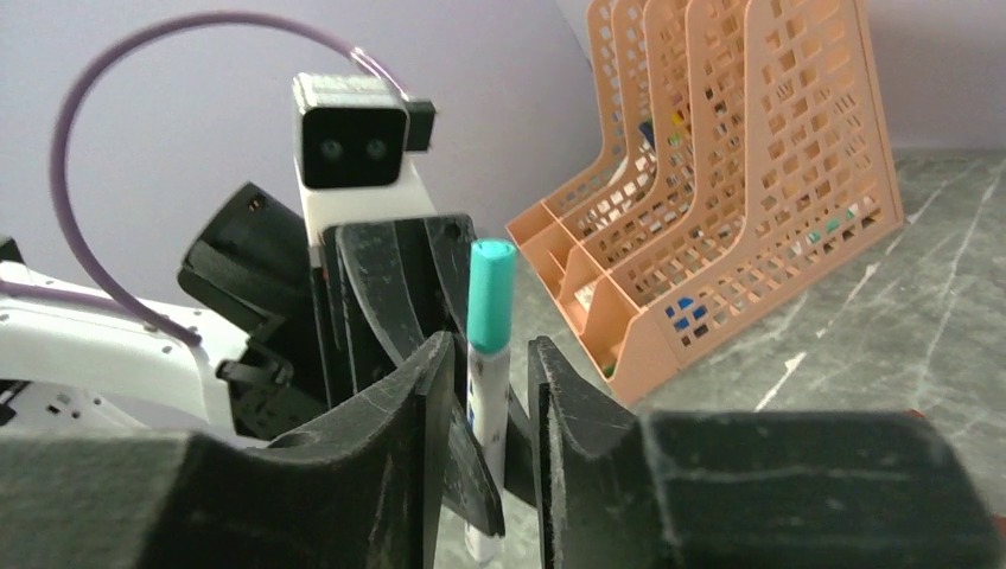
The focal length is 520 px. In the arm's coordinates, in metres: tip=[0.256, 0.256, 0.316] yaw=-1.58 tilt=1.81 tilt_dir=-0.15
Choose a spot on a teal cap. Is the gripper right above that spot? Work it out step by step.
Teal cap: pixel (494, 251)
Going straight down, the gripper lands at: (492, 346)
Error right in the image: about 0.015 m
Error up in the image: about 0.008 m
Image right, in the arm's axes = (cos(yaw), sin(yaw)) = (cos(-1.58), sin(-1.58)) = (-0.009, -1.000)
Image up, in the arm's axes = (-sin(yaw), cos(yaw)) = (1.000, -0.009)
Move = error right * image right + error up * image up = 0.015 * (-0.009, -1.000) + 0.008 * (1.000, -0.009) = (0.008, -0.015) m
New position = tip + move = (0.256, 0.256) + (0.008, -0.015) = (0.264, 0.241) m
Length of the move = sqrt(0.008^2 + (-0.015)^2) = 0.017 m
Lined up (within 0.02 m)? 0.017 < 0.02, so yes
